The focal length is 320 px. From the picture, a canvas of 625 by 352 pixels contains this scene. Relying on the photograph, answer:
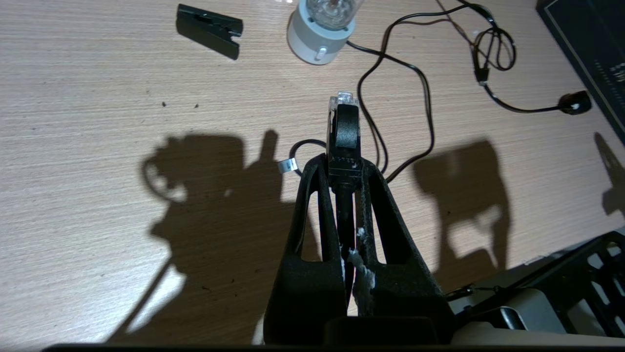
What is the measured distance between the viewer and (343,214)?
110 mm

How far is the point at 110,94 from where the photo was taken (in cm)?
26.6

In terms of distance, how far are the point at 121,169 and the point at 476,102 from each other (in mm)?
415

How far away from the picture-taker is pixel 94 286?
0.226 m

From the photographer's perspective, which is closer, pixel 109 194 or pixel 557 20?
pixel 109 194

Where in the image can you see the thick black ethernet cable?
(344, 132)

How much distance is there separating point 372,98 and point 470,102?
0.147m

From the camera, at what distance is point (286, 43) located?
34.0cm

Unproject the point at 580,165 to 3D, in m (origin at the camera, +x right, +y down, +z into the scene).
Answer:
(0.375, -0.021, 0.439)

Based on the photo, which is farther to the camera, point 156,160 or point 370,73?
point 370,73

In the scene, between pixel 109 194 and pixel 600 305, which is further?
pixel 600 305

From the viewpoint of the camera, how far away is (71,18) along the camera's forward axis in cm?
27.3

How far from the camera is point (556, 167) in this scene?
424mm

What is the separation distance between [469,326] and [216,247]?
28.3 cm

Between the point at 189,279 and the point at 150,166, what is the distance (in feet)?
0.321

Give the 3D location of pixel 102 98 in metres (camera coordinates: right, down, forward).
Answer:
(-0.176, -0.068, 0.263)

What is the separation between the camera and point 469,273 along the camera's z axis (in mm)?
334

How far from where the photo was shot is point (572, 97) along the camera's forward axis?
1.505 feet
